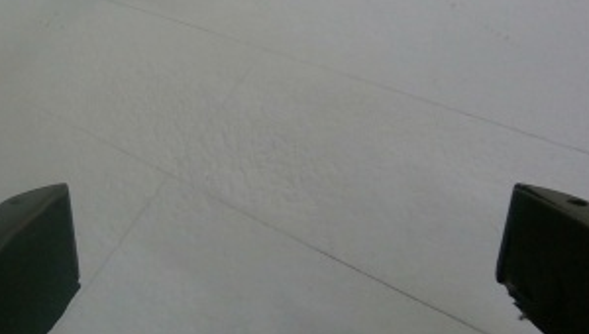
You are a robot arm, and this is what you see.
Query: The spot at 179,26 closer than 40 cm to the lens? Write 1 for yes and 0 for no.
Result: 1
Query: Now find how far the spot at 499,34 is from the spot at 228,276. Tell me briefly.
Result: Going straight from the spot at 228,276 to the spot at 499,34 covers 0.187 m.
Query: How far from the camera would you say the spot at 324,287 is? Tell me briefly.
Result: The distance from the camera to the spot at 324,287 is 0.173 m.
